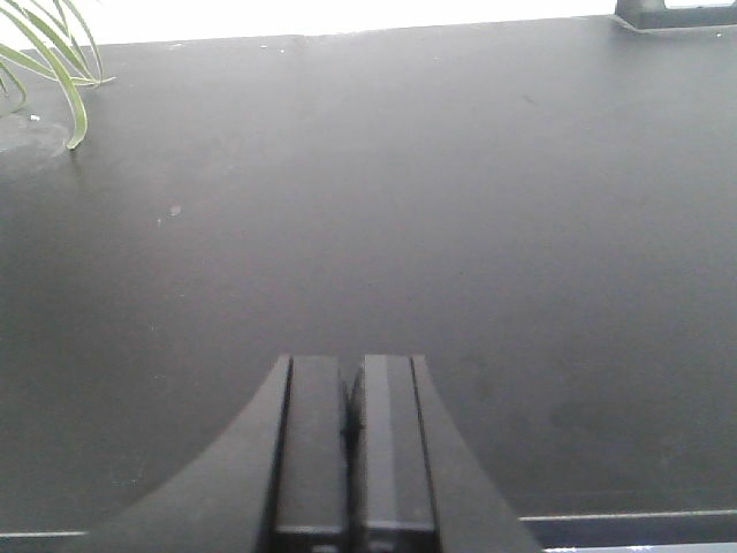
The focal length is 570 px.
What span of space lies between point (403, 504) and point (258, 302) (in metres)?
0.283

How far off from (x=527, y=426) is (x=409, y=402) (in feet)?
0.614

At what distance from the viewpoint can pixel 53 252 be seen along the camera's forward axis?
0.411m

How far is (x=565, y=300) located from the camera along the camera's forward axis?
33.7 centimetres

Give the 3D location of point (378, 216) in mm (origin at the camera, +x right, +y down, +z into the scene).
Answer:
(17, -26, 426)

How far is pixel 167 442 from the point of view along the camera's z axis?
0.270 meters

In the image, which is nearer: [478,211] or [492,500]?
[492,500]

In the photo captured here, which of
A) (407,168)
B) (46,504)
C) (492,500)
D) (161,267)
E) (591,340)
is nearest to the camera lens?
(492,500)

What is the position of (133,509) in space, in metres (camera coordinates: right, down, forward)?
(-0.028, 0.032, 0.071)

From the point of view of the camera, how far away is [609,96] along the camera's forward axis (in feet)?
1.884

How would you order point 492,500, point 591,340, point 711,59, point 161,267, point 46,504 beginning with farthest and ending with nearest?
point 711,59, point 161,267, point 591,340, point 46,504, point 492,500

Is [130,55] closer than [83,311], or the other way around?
[83,311]

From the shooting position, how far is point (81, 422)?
0.934 feet

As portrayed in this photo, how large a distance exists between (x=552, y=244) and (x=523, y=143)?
0.510ft

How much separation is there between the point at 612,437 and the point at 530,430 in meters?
0.035

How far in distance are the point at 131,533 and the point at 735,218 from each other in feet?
1.444

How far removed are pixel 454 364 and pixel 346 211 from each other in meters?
0.173

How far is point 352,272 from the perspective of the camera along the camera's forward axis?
371 millimetres

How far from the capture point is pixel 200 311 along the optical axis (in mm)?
348

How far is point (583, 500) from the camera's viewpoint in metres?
0.234

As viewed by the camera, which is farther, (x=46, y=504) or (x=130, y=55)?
(x=130, y=55)

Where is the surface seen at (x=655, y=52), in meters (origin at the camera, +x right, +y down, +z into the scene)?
(0.358, -0.237, 0.682)

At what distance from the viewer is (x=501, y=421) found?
26.5cm
